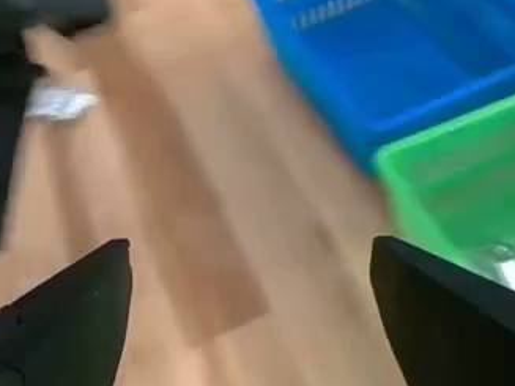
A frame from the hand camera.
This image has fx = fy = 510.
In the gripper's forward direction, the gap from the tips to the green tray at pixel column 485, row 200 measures 0.133 m.
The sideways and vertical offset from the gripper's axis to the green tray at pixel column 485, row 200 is 0.124 m to the right and 0.047 m down.
